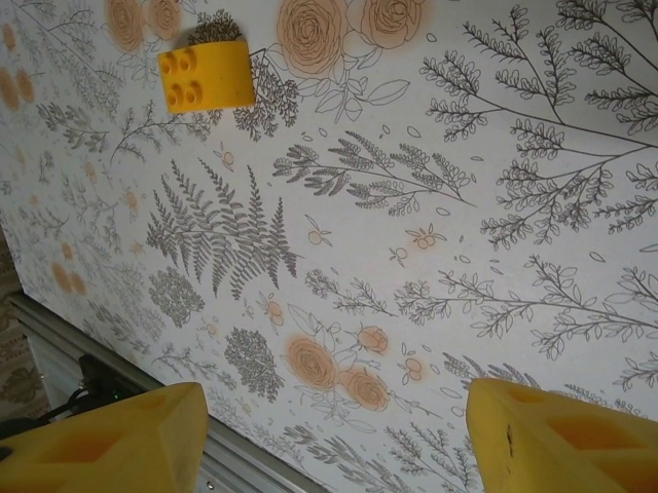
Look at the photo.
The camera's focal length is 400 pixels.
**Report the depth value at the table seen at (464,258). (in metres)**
About 0.180 metres

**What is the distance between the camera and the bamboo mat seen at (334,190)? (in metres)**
I can't spot any bamboo mat.

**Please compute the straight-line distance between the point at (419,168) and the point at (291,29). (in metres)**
About 0.091 metres

